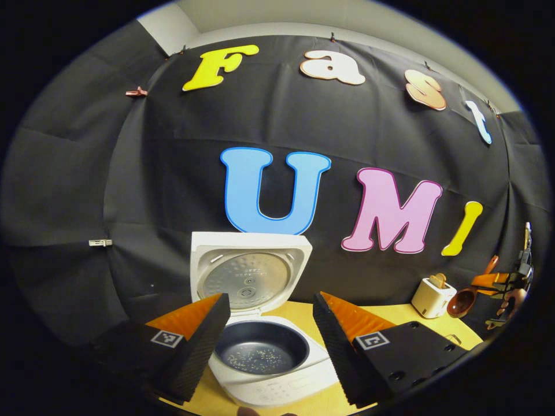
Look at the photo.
| the spot at pixel (350, 136) or the dark pot at (260, 349) in front | The dark pot at (260, 349). |
| the spot at pixel (309, 119) camera range | 52.2 centimetres. |
| direct distance the spot at pixel (320, 270)–the dark pot at (260, 349) | 36.8 centimetres. |
| the spot at pixel (179, 84) z-depth | 54.1 centimetres. |
| which farther the spot at pixel (148, 192) vs the spot at pixel (347, 156) | The spot at pixel (148, 192). |
| the spot at pixel (122, 236) distance to camera | 54.1 centimetres. |
